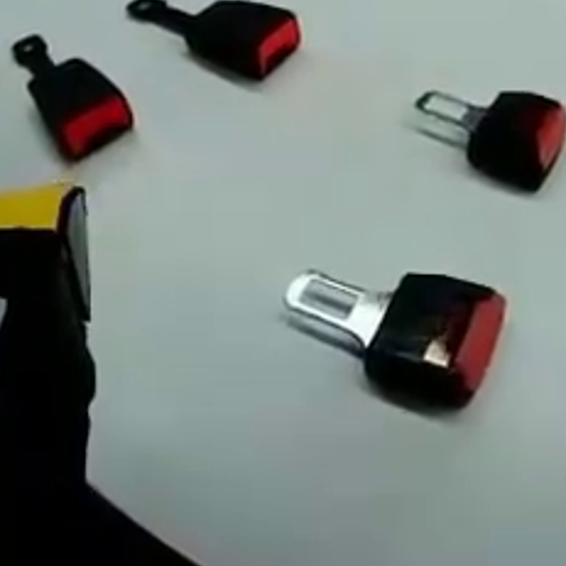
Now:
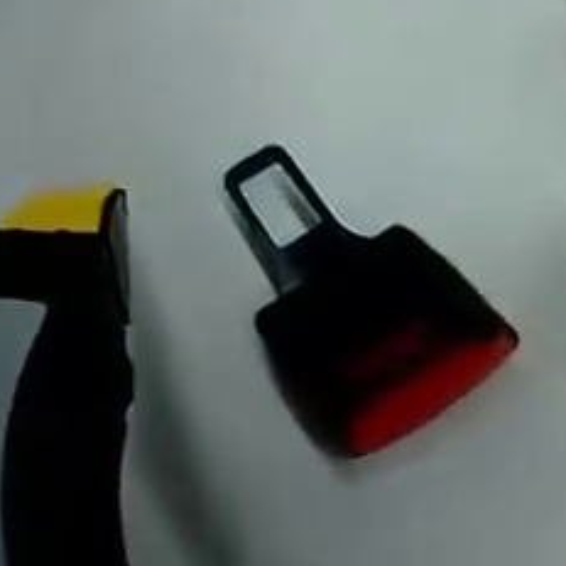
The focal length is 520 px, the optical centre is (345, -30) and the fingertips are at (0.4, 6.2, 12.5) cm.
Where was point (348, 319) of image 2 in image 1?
[418, 327]
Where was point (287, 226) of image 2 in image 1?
[342, 310]
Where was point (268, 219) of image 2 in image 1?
[326, 312]
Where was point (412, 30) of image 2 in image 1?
[333, 181]
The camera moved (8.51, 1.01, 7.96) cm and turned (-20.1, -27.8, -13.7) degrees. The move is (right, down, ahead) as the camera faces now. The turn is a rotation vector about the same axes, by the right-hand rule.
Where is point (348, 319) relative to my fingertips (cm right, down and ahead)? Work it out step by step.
Match in image 1: (418, 327)
Lens distortion: large, but it has little effect on this depth
Corrected for the turn = (418, 327) rotated by (20.1, 27.8, 13.7) degrees = (605, 171)
Parallax in x = 605 - 348 = 257 px
Pixels from centre = 605 - 345 = 260 px
Depth = (focal length * move right - pixels from centre * move ahead) / parallax = (520 * 8.51 - 260 * 7.96) / 257 = (4425.2 - 2069.6) / 257 = 2355.6 / 257 = 9.2 cm
Right of the camera: about 0.1 cm
Down from the camera: about 7.4 cm
Offset = (right, down, depth) - fingertips = (0.1, 7.4, 9.2) - (0.4, 6.2, 12.5) = (-0.3, 1.2, -3.3) cm
Between the fingers? maybe
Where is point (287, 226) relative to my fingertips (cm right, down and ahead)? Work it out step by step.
Match in image 1: (342, 310)
Lens distortion: too large to triangulate
Estimated depth: about 13.2 cm
Right of the camera: about -1.6 cm
Down from the camera: about 7.1 cm
Offset = (right, down, depth) - fingertips = (-1.6, 7.1, 13.2) - (0.4, 6.2, 12.5) = (-2.0, 0.9, 0.7) cm
Between the fingers? maybe
